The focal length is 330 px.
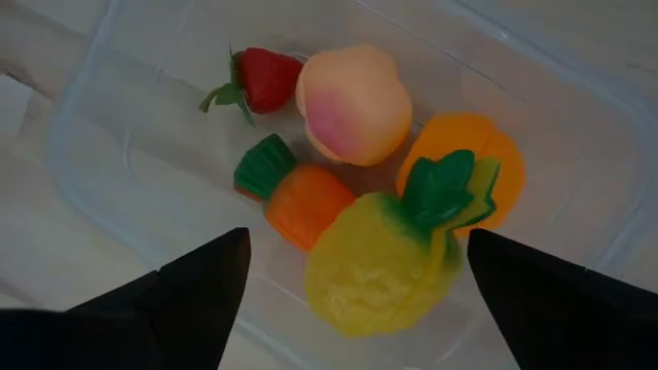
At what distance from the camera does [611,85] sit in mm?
154

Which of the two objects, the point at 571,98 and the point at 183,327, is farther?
the point at 571,98

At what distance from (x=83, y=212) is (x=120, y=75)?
86 millimetres

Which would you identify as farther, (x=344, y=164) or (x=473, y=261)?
(x=344, y=164)

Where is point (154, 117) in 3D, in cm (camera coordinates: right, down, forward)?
(-10.2, -4.1, 19.1)

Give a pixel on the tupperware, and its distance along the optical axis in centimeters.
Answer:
(93, 134), 19.9 centimeters

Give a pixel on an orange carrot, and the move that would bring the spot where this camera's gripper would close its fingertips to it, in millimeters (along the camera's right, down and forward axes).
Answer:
[307, 200], offset (-20, -14, 36)

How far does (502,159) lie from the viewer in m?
0.118

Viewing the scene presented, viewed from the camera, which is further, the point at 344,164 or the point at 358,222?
the point at 344,164

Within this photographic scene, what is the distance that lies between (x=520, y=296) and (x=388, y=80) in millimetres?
87

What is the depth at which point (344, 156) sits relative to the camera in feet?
0.442

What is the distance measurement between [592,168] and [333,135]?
0.127 meters

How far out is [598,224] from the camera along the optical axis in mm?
158

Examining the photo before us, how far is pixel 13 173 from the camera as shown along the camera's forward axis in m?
0.210

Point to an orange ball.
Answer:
(498, 154)

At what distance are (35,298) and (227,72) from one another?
0.191 m

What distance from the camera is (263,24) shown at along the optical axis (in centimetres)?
17.8

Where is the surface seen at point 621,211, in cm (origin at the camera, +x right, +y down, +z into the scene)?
(13.8, 1.1, 15.6)

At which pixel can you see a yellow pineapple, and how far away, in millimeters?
(375, 272), 108 millimeters

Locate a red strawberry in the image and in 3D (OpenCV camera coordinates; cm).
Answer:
(269,79), at (-2.9, -5.1, 15.5)

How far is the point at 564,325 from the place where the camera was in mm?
69

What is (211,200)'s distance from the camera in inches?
7.41
